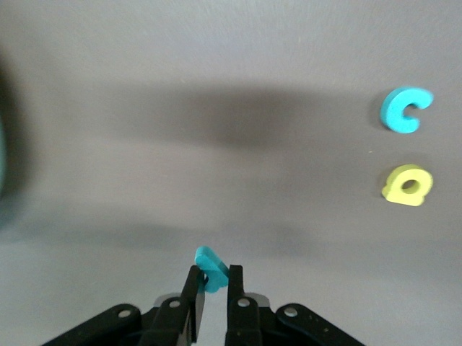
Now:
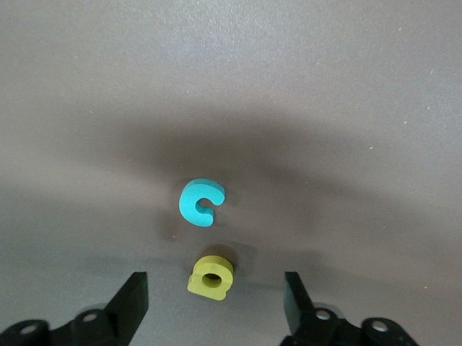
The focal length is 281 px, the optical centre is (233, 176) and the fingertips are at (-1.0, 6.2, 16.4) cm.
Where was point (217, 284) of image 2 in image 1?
[416, 189]
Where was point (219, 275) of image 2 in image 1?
[418, 180]
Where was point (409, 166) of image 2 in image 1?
out of view
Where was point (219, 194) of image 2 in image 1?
[427, 97]
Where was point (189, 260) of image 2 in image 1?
[384, 172]
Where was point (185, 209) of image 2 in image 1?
[392, 118]
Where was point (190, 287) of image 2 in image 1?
[389, 197]
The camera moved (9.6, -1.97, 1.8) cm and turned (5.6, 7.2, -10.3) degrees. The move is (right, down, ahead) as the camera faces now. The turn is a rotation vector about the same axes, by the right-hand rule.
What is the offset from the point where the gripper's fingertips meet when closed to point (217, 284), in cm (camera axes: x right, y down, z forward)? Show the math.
Same point in image 1: (416, 189)
Lens distortion: small
Without the rotation = (416, 189) rotated by (-5.6, -7.2, 10.3) degrees = (364, 243)
Parallax in x = 364 - 217 = 147 px
Pixels from centre = 364 - 233 = 131 px
Depth = (focal length * move right - pixels from centre * move ahead) / parallax = (281 * 9.6 - 131 * 1.8) / 147 = (2697.6 - 235.8) / 147 = 2461.8 / 147 = 16.7 cm
Right of the camera = (x - centre x) * depth / focal length = (217 - 233) * 16.7 / 281 = -1.0 cm
Down from the camera = (y - centre y) * depth / focal length = (284 - 176) * 16.7 / 281 = 6.4 cm
Offset = (right, down, depth) - fingertips = (-1.0, 6.4, 16.7) - (-1.0, 6.2, 16.4) = (0.0, 0.2, 0.3) cm
If I closed now, would that point be between the fingertips? yes
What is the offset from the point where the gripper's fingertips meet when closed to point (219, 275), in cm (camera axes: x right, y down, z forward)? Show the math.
Same point in image 1: (418, 180)
Lens distortion: small
Without the rotation = (418, 180) rotated by (-5.6, -7.2, 10.3) degrees = (367, 234)
Parallax in x = 367 - 219 = 148 px
Pixels from centre = 367 - 233 = 134 px
Depth = (focal length * move right - pixels from centre * move ahead) / parallax = (281 * 9.6 - 134 * 1.8) / 148 = (2697.6 - 241.2) / 148 = 2456.4 / 148 = 16.6 cm
Right of the camera = (x - centre x) * depth / focal length = (219 - 233) * 16.6 / 281 = -0.8 cm
Down from the camera = (y - centre y) * depth / focal length = (275 - 176) * 16.6 / 281 = 5.8 cm
Offset = (right, down, depth) - fingertips = (-0.8, 5.8, 16.6) - (-1.0, 6.2, 16.4) = (0.2, -0.4, 0.2) cm
If I closed now, would that point be between the fingertips? yes
